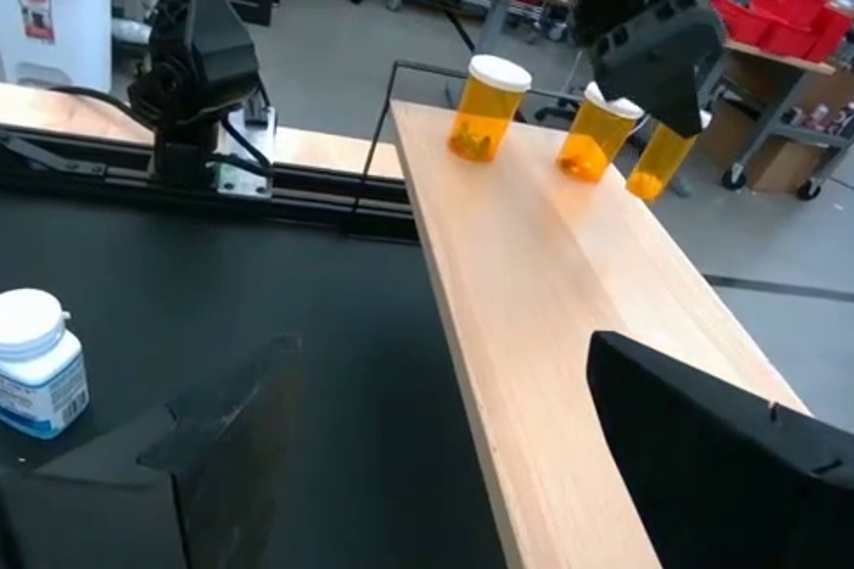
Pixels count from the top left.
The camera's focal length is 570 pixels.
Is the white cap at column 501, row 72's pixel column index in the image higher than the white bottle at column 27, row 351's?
yes
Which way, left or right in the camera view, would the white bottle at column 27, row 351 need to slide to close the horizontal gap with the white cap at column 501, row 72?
right
